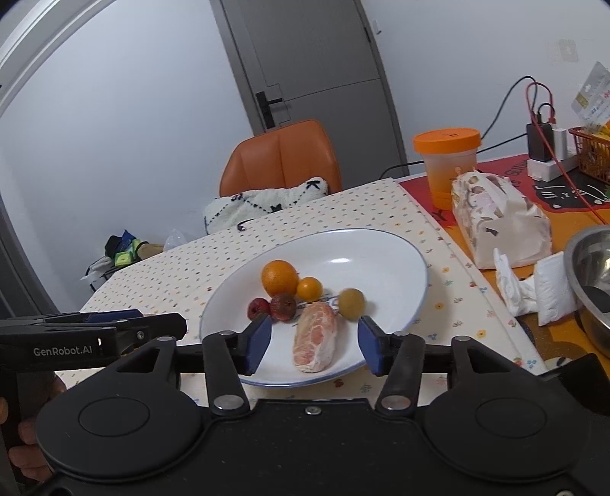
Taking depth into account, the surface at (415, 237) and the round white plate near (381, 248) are 7.4 cm apart.
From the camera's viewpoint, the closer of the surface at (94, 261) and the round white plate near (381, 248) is the round white plate near (381, 248).
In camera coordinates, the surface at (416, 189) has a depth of 47.6 cm.
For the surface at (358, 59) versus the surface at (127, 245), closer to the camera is the surface at (358, 59).
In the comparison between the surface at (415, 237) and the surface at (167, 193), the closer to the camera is the surface at (415, 237).
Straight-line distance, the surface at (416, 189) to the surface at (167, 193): 173.1 cm.
